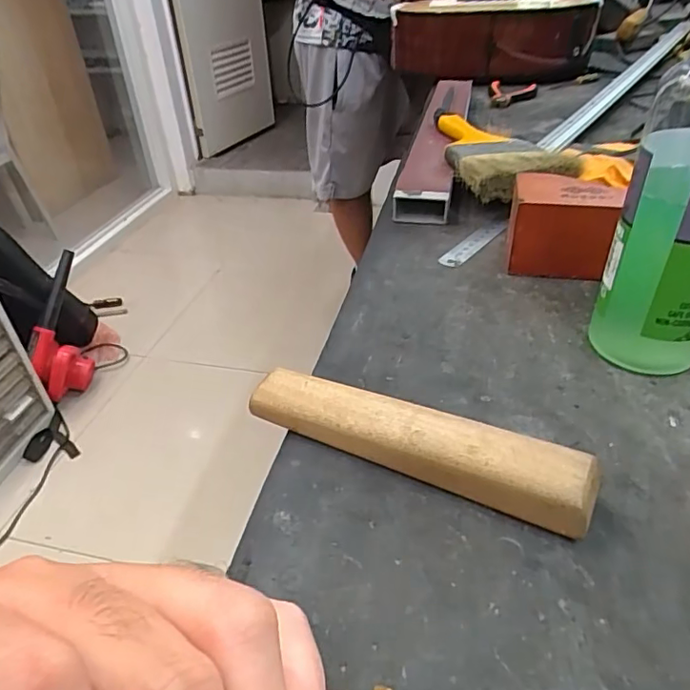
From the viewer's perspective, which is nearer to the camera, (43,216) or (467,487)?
(467,487)

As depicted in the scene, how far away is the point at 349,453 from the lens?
0.945 ft

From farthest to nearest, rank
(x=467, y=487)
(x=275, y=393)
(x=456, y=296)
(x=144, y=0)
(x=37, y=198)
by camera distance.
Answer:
(x=37, y=198)
(x=144, y=0)
(x=456, y=296)
(x=275, y=393)
(x=467, y=487)

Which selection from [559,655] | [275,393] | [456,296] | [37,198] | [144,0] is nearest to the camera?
[559,655]

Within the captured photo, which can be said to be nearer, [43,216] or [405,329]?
[405,329]

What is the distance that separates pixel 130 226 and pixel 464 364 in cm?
227.0

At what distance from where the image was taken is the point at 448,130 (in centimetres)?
63.7

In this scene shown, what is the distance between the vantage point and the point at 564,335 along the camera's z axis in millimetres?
365

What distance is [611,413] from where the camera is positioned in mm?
308

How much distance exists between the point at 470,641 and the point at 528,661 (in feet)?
0.071

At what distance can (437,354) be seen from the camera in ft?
1.161

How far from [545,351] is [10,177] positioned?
273.1 cm

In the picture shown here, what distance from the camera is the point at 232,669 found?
11.7 cm

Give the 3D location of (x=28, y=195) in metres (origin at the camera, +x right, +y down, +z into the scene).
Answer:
(-1.432, -0.674, 2.469)

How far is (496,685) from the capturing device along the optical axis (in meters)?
0.199

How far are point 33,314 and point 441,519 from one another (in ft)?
4.759

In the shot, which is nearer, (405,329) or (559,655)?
(559,655)

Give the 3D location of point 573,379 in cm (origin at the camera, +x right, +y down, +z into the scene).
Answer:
(13.8, 2.1, 33.0)

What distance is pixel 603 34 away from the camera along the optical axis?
1089 mm

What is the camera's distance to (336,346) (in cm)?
37.2

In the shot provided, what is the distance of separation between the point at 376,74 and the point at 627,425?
45.78 inches

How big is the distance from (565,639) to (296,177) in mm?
2380

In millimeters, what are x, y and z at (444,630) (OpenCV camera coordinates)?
(39, 113, 216)
